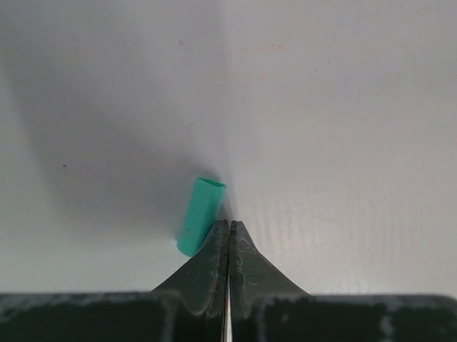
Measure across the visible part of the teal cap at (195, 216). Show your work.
True size ≈ 1.1 cm
Opposite edges: (186, 214), (213, 222)
Size in pixels = √((213 − 186)² + (222 − 214)²) = 28 px
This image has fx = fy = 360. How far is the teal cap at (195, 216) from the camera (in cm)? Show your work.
Distance from the camera = focal length × true size / size in pixels = 360 × 1.1 / 28 = 14.1 cm
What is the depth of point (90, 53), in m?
0.122
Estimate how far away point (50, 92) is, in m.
0.122
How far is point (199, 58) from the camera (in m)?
0.133
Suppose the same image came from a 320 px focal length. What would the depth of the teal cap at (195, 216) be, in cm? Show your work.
Distance from the camera = focal length × true size / size in pixels = 320 × 1.1 / 28 = 12.6 cm
